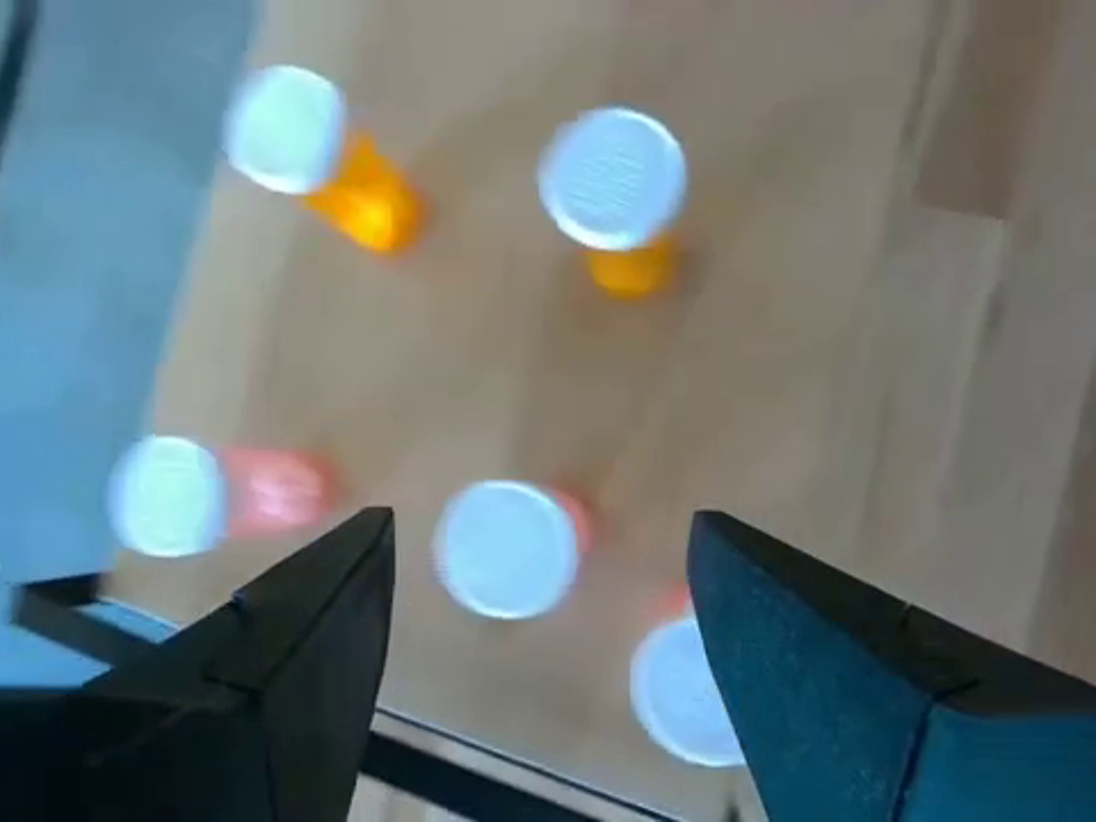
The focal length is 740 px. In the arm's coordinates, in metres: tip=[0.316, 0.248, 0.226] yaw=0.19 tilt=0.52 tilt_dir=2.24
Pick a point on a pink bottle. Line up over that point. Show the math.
Pink bottle: pixel (508, 549)
Spot straight below the gripper: (618, 525)
Offset right in the image ≈ -0.016 m
Offset up in the image ≈ -0.003 m
Image right, in the arm's axes = (cos(yaw), sin(yaw)) = (cos(0.19), sin(0.19)) = (0.982, 0.189)
Image up, in the arm's axes = (-sin(yaw), cos(yaw)) = (-0.189, 0.982)
Move = offset right × image right + offset up × image up = -0.016 × (0.982, 0.189) + (-0.003) × (-0.189, 0.982) = (-0.015, -0.006) m
New position = tip + move = (0.316, 0.248) + (-0.015, -0.006) = (0.301, 0.242) m
Distance to move = √((-0.015)² + (-0.006)²) = 0.016 m
Lined up before moving (within 0.02 m)? 0.016 < 0.02, so yes
